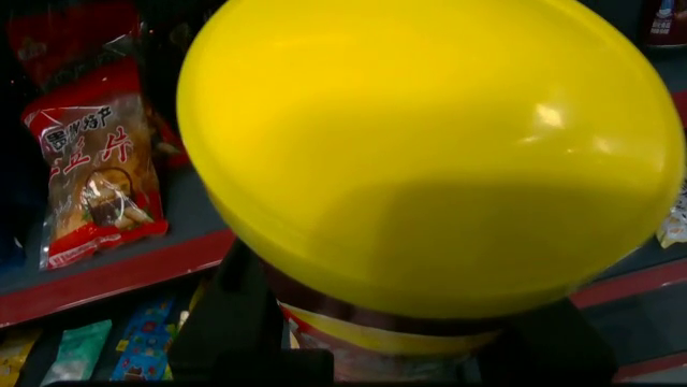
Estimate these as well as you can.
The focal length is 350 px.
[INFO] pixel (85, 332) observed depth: 87 centimetres.
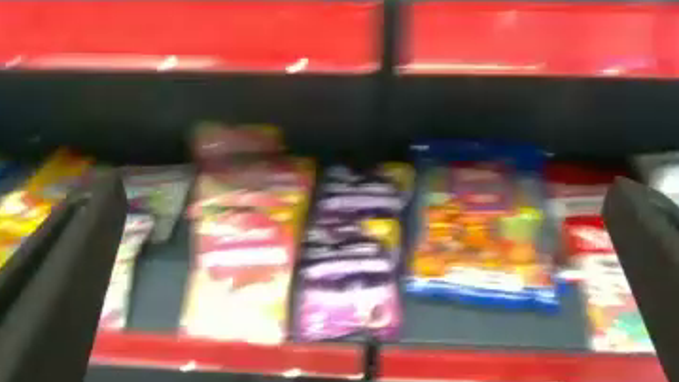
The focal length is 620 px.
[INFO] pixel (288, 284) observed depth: 68 centimetres.
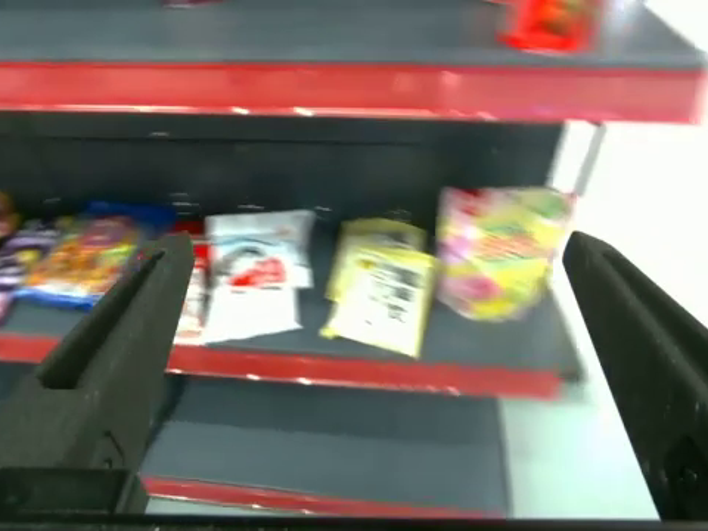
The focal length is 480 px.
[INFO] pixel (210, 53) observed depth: 40 centimetres.
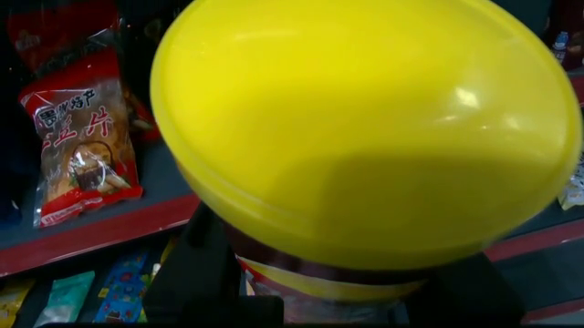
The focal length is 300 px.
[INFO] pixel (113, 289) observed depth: 81 centimetres.
